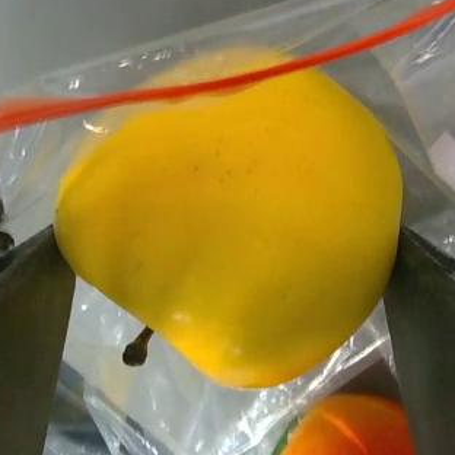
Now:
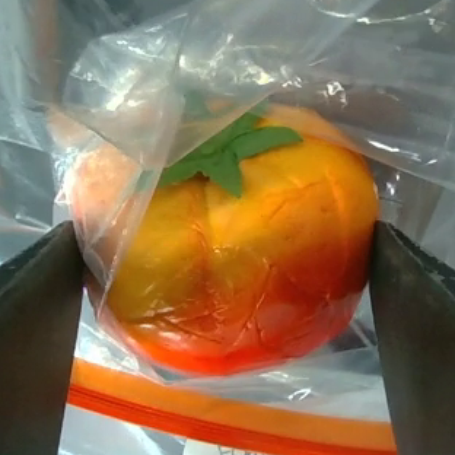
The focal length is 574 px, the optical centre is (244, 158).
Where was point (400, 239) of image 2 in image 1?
on the gripper
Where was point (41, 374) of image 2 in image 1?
on the gripper
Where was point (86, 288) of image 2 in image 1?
on the gripper
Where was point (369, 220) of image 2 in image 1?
moved
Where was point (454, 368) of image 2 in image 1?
on the gripper
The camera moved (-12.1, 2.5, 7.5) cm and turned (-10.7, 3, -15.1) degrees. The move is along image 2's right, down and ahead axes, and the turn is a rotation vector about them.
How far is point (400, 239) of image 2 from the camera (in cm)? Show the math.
In image 1: it moves with the camera, so can't triangulate
Depth: about 13.0 cm
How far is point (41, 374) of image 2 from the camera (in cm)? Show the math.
In image 1: it moves with the camera, so can't triangulate
Depth: about 10.8 cm
